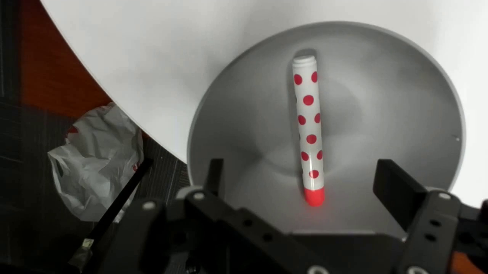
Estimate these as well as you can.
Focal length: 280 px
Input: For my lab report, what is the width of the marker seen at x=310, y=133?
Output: 1.7cm.
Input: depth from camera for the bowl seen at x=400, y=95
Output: 20.2cm.
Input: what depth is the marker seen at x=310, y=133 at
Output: 21.2cm.
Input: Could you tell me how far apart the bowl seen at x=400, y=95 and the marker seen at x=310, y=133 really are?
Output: 6.9cm.
